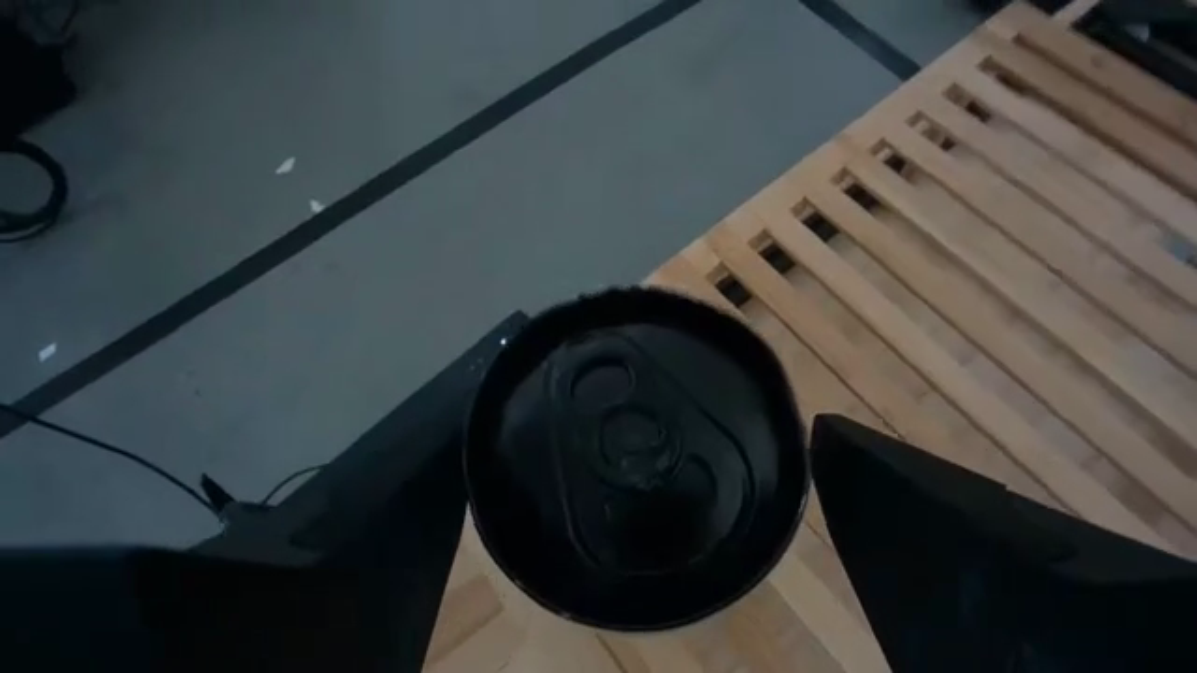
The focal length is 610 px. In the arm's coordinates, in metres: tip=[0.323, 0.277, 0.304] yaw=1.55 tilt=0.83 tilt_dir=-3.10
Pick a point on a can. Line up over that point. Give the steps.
Can: pixel (636, 475)
Going straight down, the gripper lands at: (658, 448)
Offset right in the picture ~ -0.004 m
Offset up in the picture ~ -0.010 m
Picture right, in the arm's axes = (cos(yaw), sin(yaw)) = (cos(1.55), sin(1.55)) = (0.021, 1.000)
Picture up, in the arm's axes = (-sin(yaw), cos(yaw)) = (-1.000, 0.021)
Move = offset right * picture right + offset up * picture up = -0.004 * (0.021, 1.000) + (-0.010) * (-1.000, 0.021) = (0.010, -0.004) m
New position = tip + move = (0.323, 0.277) + (0.010, -0.004) = (0.333, 0.273) m
Length of the move = sqrt(0.010**2 + (-0.004)**2) = 0.011 m
Lined up before the move (within 0.02 m)? 0.011 < 0.02, so yes
